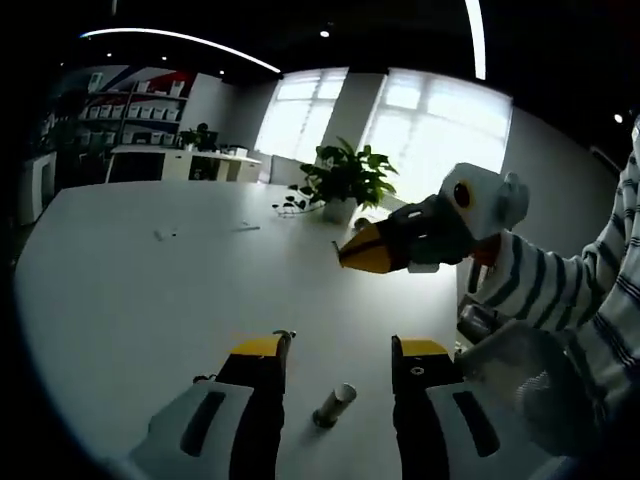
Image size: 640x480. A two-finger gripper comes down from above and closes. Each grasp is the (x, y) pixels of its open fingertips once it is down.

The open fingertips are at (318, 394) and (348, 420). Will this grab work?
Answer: Yes

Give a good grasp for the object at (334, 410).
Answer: [[317, 393], [353, 417]]

